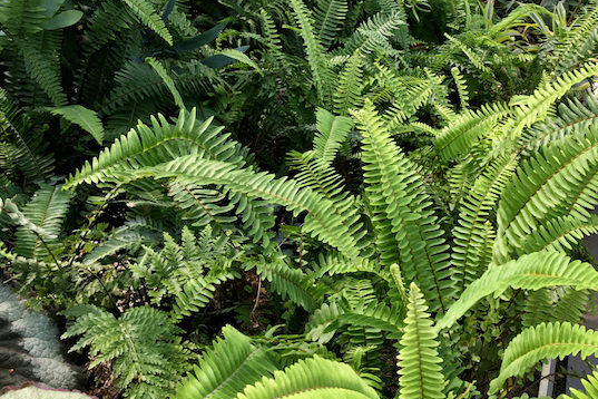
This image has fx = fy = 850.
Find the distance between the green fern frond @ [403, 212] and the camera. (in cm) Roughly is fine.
Approximately 163 centimeters.
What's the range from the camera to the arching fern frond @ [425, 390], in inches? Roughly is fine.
That's 54 inches.
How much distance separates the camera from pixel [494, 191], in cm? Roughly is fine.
Roughly 171 centimeters from the viewpoint.
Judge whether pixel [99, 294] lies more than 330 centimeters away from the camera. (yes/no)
No
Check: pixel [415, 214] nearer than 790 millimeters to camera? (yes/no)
No
